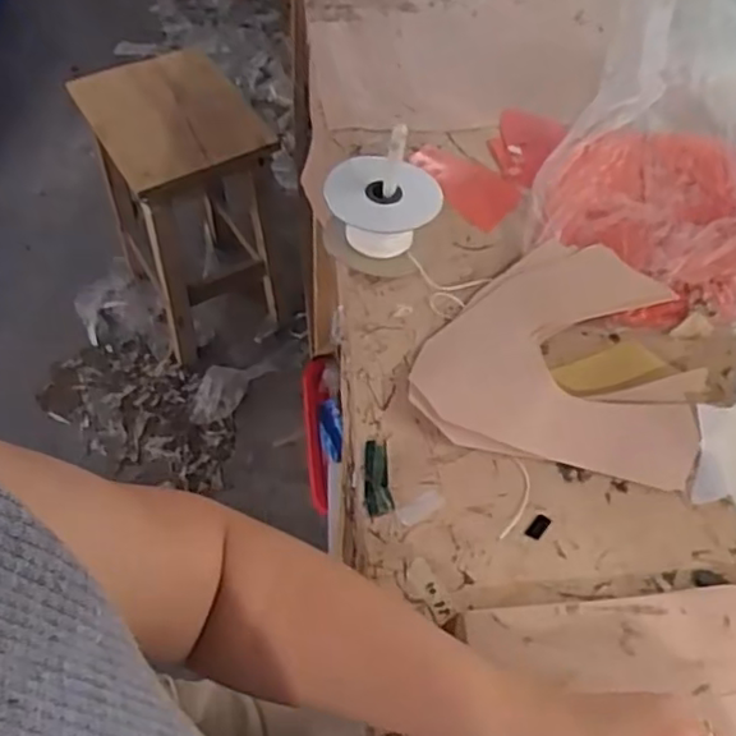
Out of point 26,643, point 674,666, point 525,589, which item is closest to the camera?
point 26,643

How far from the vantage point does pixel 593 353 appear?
590 millimetres

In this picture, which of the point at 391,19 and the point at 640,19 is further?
the point at 391,19

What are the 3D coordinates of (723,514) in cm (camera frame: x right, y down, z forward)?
(23.3, 9.6, 51.2)

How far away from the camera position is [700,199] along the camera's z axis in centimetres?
66.6

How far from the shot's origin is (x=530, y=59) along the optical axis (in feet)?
2.60

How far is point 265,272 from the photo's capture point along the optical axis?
1399 mm

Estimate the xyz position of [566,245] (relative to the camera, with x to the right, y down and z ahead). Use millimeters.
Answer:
(157, -96, 617)

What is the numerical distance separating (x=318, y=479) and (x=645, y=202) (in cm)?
62.2

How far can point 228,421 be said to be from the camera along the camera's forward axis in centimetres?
138.2

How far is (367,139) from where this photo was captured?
2.372ft

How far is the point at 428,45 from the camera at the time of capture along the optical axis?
2.623 feet

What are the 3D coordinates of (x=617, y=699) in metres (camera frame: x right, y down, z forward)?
(0.121, 0.161, 0.378)

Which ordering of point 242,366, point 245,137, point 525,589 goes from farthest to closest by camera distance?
1. point 242,366
2. point 245,137
3. point 525,589

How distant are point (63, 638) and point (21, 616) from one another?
18 millimetres

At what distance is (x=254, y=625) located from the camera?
1.322 ft

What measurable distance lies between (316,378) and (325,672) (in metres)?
0.77

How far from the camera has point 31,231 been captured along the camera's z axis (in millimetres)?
1633

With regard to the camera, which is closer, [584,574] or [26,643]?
[26,643]

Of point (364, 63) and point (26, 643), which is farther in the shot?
point (364, 63)

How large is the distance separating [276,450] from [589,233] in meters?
0.82

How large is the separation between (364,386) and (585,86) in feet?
1.32

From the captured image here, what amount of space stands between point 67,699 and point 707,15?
0.69 metres
